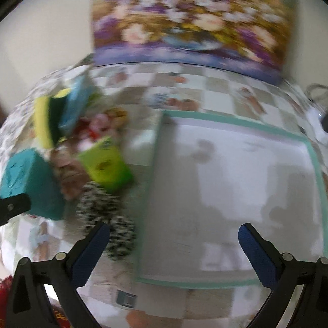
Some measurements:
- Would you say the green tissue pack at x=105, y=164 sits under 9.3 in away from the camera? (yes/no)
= yes
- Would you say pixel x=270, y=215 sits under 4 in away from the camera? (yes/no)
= no
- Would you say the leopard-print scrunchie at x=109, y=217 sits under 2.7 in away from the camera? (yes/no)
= no
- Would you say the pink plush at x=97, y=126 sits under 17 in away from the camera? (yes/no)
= yes
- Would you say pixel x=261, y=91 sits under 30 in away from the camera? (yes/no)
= yes
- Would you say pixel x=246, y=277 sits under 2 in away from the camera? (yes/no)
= no
